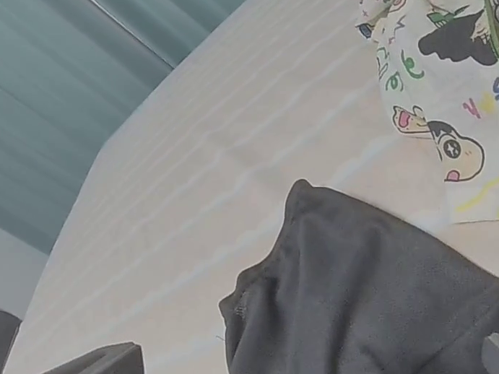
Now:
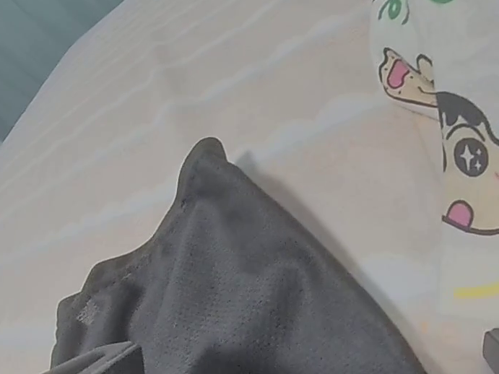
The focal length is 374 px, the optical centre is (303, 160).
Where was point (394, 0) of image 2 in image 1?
[392, 78]
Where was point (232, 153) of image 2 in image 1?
[315, 184]
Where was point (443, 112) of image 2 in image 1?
[433, 132]
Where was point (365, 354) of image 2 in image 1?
[422, 250]
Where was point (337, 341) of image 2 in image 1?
[407, 250]
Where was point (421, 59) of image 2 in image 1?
[415, 108]
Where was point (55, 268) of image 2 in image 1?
[189, 304]
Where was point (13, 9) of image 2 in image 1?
[36, 123]
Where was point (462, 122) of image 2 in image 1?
[443, 133]
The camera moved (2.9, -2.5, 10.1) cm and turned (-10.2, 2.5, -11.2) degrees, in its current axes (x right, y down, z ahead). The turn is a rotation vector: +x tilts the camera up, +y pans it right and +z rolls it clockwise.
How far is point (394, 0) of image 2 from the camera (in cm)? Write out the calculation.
Match in image 1: (392, 78)
Lens distortion: too large to triangulate
Depth by eye ≈ 13.8 cm
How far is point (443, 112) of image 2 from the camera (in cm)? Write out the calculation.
Match in image 1: (433, 132)
Lens distortion: too large to triangulate
Depth by eye ≈ 10.6 cm
